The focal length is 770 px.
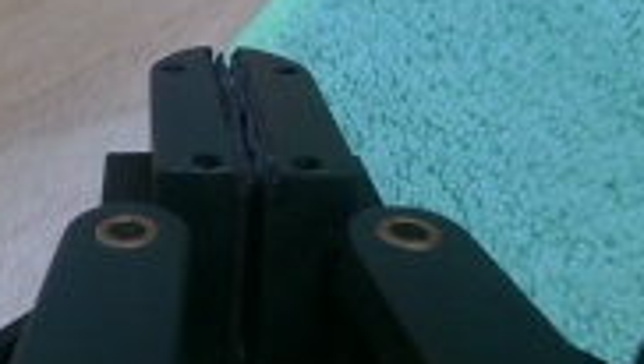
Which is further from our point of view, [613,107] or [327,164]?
[613,107]

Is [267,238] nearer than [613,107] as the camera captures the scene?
Yes

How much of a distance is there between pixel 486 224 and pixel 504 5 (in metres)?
0.041

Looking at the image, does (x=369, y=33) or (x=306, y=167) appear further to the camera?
(x=369, y=33)

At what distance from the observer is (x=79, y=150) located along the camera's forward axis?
114 millimetres

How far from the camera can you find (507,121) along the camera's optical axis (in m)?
0.120

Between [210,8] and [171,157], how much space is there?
0.052 m

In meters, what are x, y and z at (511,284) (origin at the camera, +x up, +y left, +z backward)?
(-0.009, -0.016, -0.074)

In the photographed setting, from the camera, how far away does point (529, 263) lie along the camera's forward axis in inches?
4.34

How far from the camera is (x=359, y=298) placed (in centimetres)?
7.7

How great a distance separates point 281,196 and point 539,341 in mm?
28

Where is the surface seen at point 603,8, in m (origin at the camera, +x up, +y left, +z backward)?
(0.029, -0.046, -0.137)

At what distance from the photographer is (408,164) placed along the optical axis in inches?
4.40

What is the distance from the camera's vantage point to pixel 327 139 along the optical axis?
89mm

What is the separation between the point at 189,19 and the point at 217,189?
0.054 meters

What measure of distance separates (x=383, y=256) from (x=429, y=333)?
1.2 cm

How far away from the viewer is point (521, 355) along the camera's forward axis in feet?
0.216

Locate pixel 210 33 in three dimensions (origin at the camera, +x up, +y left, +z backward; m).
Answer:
(0.025, 0.019, -0.126)

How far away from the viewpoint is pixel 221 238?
8.3 cm

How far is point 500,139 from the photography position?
0.388 ft

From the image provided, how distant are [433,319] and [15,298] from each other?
0.063 meters
